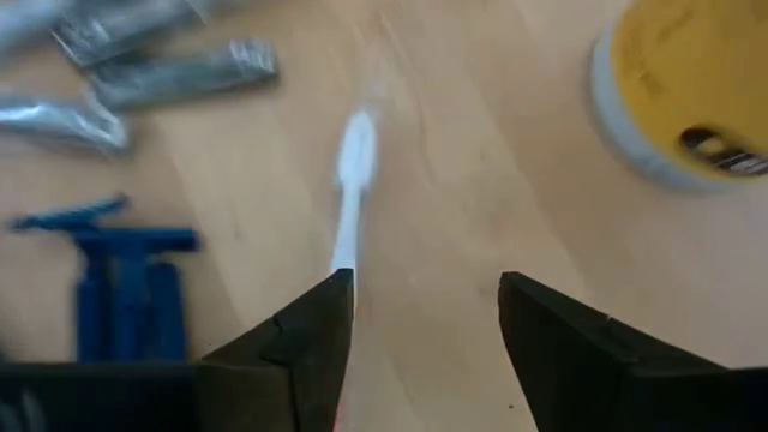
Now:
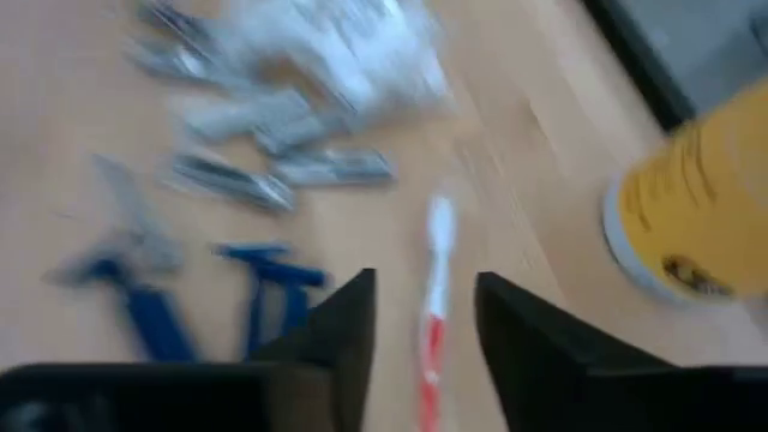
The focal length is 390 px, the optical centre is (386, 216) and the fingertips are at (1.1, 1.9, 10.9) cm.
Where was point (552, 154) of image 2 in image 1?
[517, 13]
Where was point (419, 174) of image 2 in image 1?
[318, 66]
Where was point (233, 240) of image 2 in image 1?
[41, 206]
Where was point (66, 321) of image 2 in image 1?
out of view
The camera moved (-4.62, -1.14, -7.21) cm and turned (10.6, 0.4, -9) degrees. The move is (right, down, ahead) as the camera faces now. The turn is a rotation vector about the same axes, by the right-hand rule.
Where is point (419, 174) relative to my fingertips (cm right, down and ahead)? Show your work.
Same point in image 1: (318, 66)
Lens distortion: small
With the camera's turn undone = (318, 66) rotated by (-10.6, -0.4, 9) degrees = (336, 135)
Disparity in x = 336 − 419 = -83 px
Pixels from centre = 336 − 386 = -50 px
Depth = (focal length × move right − pixels from centre × move ahead) ÷ disparity = (390 × (-4.62) − (-50) × (-7.21)) ÷ (-83) = (-1801.8 − 360.5) ÷ (-83) = -2162.3 ÷ (-83) = 26.1 cm
Right of the camera = (x − centre x) × depth ÷ focal length = (419 − 386) × 26.1 ÷ 390 = 2.2 cm
Down from the camera = (y − centre y) × depth ÷ focal length = (174 − 216) × 26.1 ÷ 390 = -2.8 cm
Offset = (right, down, depth) − fingertips = (2.2, -2.8, 26.1) − (1.1, 1.9, 10.9) = (1.1, -4.7, 15.2) cm
Between the fingers? no
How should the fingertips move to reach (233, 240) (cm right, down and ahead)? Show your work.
Same point in image 1: (41, 206)
Lens distortion: small
With the camera's turn undone = (41, 206) rotated by (-10.6, -0.4, 9) degrees = (36, 224)
Disparity in x = 36 − 233 = -197 px
Pixels from centre = 36 − 386 = -350 px
Depth = (focal length × move right − pixels from centre × move ahead) ÷ disparity = (390 × (-4.62) − (-350) × (-7.21)) ÷ (-197) = (-1801.8 − 2523.5) ÷ (-197) = -4325.3 ÷ (-197) = 22.0 cm
Right of the camera = (x − centre x) × depth ÷ focal length = (233 − 386) × 22.0 ÷ 390 = -8.6 cm
Down from the camera = (y − centre y) × depth ÷ focal length = (240 − 216) × 22.0 ÷ 390 = 1.4 cm
Offset = (right, down, depth) − fingertips = (-8.6, 1.4, 22.0) − (1.1, 1.9, 10.9) = (-9.7, -0.5, 11.1) cm
Between the fingers? no
